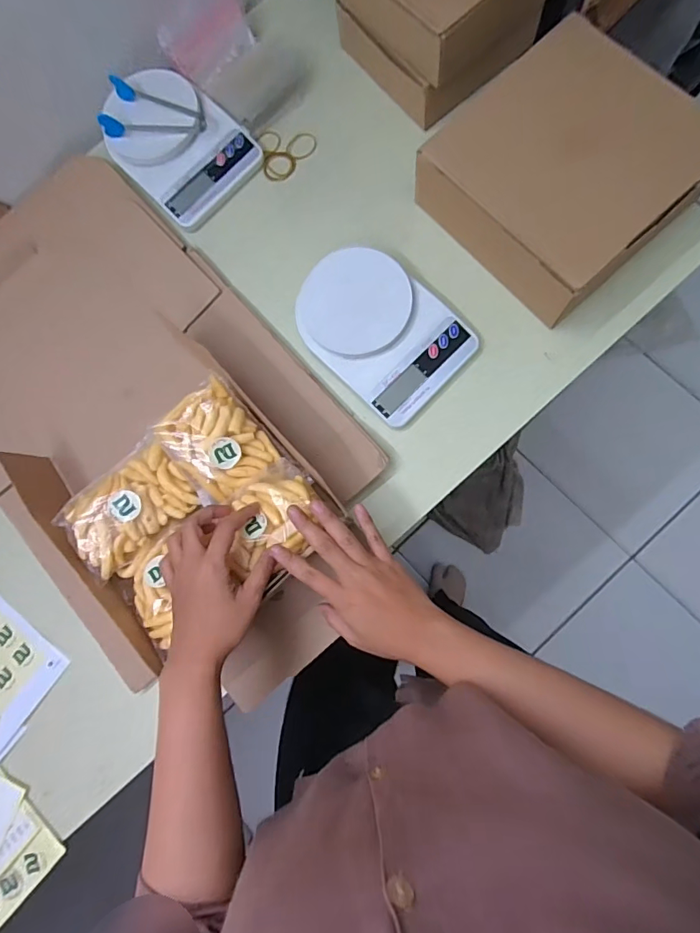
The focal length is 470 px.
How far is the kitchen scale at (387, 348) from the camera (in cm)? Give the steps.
Edge pixels: (314, 268), (442, 388)
Actual span ≈ 18.0 cm
Span in the image = sqrt((442 - 314)^2 + (388 - 268)^2) = 175 px
Depth = focal length * actual span / span in the image = 470 * 18.0 / 175 = 48.3 cm
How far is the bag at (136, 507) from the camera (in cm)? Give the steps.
Edge pixels: (77, 555), (180, 470)
Actual span ≈ 12.6 cm
Span in the image = sqrt((180 - 77)^2 + (555 - 470)^2) = 134 px
Depth = focal length * actual span / span in the image = 470 * 12.6 / 134 = 44.2 cm
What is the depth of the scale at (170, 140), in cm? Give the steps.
Edge pixels: (110, 76), (229, 198)
Actual span ≈ 19.4 cm
Span in the image = sqrt((229 - 110)^2 + (198 - 76)^2) = 170 px
Depth = focal length * actual span / span in the image = 470 * 19.4 / 170 = 53.6 cm
